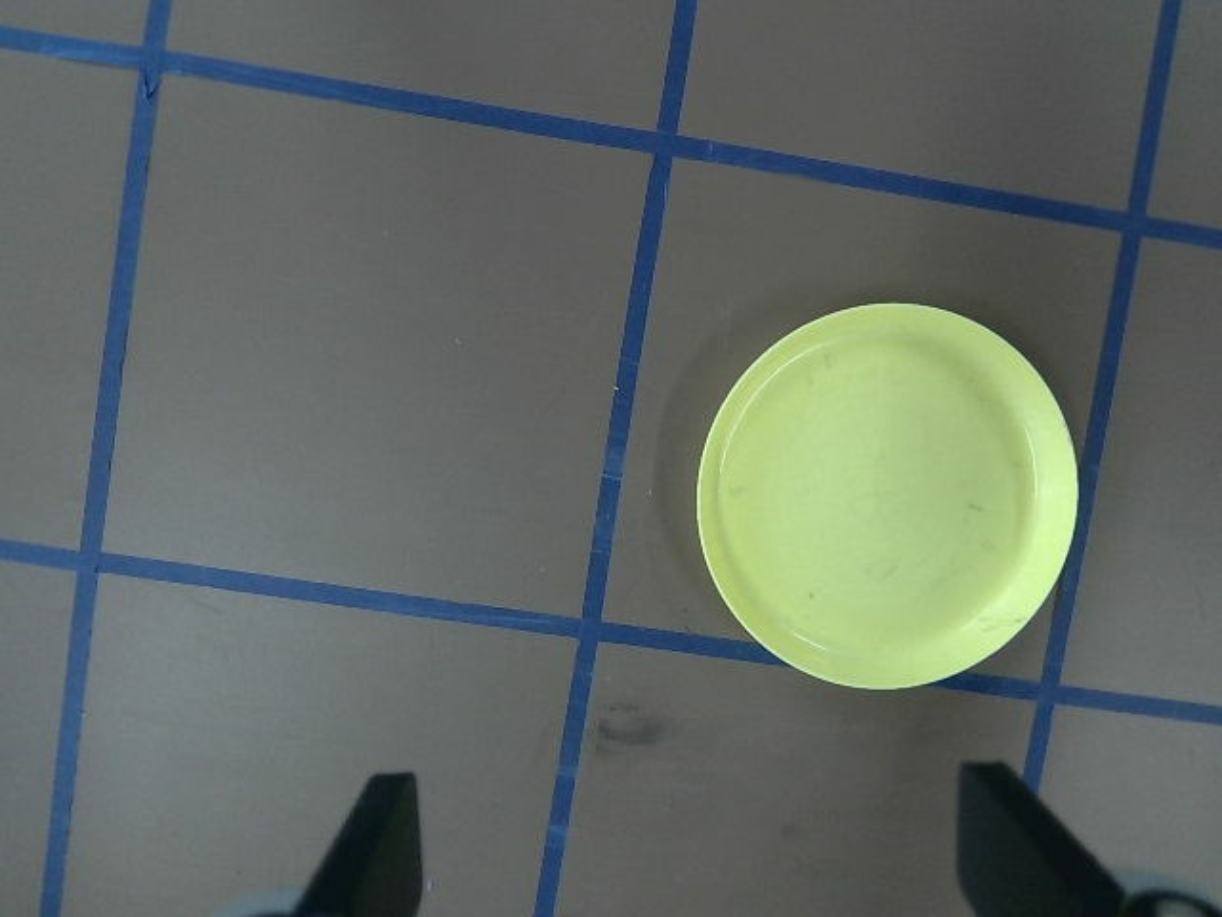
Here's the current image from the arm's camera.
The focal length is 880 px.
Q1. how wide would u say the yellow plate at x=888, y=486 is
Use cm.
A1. 18.5 centimetres

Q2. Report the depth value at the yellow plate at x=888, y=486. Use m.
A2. 0.434 metres

